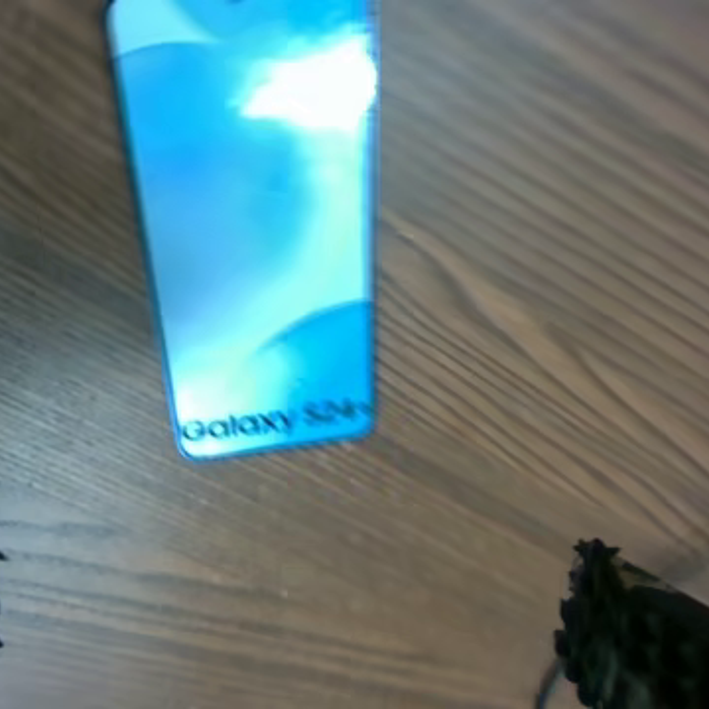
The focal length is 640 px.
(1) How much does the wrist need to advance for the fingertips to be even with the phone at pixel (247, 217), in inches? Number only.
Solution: 5.2
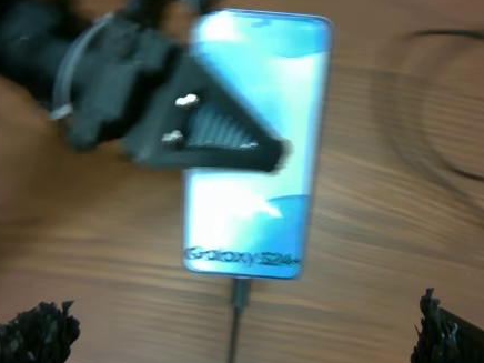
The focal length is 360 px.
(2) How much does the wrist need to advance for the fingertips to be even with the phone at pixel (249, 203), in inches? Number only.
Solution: 4.3
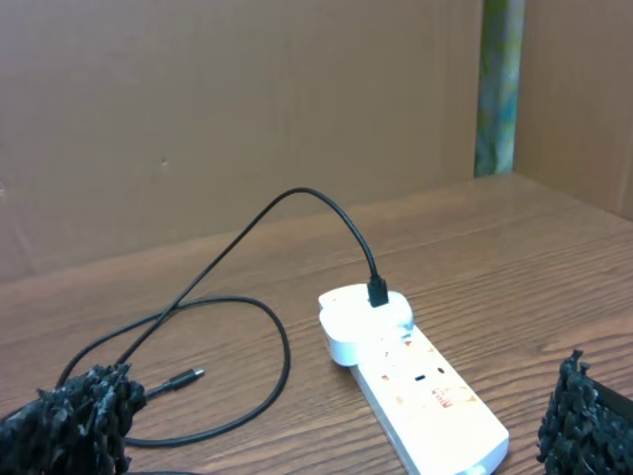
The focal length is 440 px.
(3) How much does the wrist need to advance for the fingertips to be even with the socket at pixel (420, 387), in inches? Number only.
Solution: 6.1
